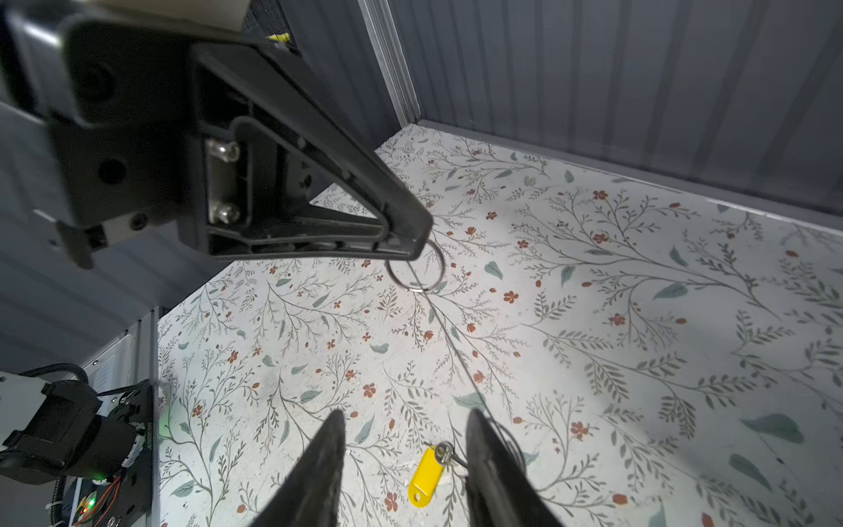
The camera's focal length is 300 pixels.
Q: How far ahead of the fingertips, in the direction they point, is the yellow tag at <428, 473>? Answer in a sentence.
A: Only counting the approach direction, the yellow tag at <428, 473> is forward of the fingertip plane by 0.101 meters.
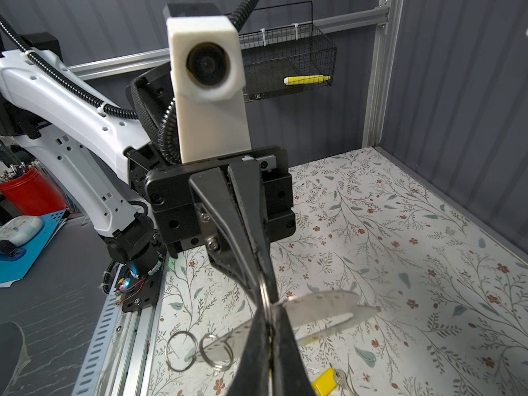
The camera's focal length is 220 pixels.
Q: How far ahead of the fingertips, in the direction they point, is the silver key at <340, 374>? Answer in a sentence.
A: Only counting the approach direction, the silver key at <340, 374> is forward of the fingertip plane by 0.121 meters.
